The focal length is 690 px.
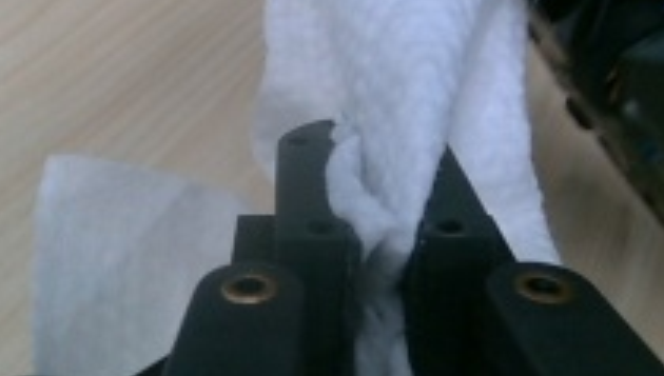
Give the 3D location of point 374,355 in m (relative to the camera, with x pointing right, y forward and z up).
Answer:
(0.005, 0.089, -0.021)

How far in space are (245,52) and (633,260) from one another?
15.7cm

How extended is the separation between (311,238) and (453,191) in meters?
0.020

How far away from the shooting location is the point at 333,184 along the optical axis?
0.304 ft

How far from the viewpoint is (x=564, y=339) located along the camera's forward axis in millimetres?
65

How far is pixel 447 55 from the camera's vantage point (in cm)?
10.2

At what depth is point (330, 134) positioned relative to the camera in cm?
10.1

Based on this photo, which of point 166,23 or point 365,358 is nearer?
point 365,358

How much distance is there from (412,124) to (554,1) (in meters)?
0.083

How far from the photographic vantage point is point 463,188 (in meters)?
0.088

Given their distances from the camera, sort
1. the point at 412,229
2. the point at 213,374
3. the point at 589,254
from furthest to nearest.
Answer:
the point at 589,254 > the point at 412,229 > the point at 213,374

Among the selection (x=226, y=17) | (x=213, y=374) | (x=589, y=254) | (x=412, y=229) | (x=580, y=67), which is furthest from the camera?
(x=226, y=17)

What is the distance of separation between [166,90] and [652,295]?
0.589 feet

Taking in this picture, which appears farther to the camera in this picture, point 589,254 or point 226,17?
point 226,17

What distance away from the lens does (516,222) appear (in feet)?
0.339

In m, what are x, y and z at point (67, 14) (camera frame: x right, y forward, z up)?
(-0.100, 0.250, 0.066)

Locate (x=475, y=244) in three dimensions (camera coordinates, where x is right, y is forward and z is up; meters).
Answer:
(0.016, 0.079, -0.006)

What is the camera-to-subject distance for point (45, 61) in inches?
9.30

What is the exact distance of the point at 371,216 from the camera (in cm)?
8.9

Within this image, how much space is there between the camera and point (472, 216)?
82 mm

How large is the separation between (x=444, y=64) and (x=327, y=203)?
3.0cm

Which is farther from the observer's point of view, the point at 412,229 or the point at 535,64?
the point at 535,64
